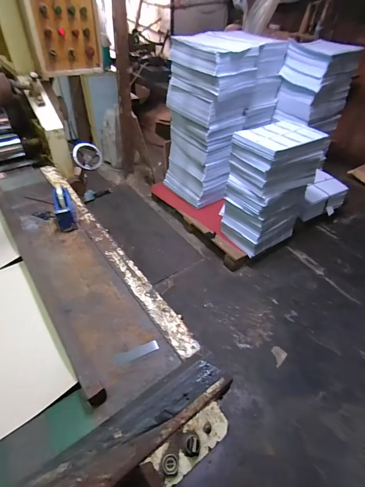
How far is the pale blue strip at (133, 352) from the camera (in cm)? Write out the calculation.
Endpoints: (115, 361), (157, 344)
Physical span ≈ 11.1 cm
Span in the image = √((157 − 115)² + (361 − 344)²) = 45 px
Focal length ≈ 270 px
Distance from the camera = focal length × physical span ÷ span in the image = 270 × 11.1 ÷ 45 = 66.6 cm
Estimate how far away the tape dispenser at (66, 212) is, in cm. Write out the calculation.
Endpoints: (58, 186), (69, 231)
Physical span ≈ 16.5 cm
Span in the image = √((69 − 58)² + (231 − 186)²) = 46 px
Distance from the camera = focal length × physical span ÷ span in the image = 270 × 16.5 ÷ 46 = 96.8 cm
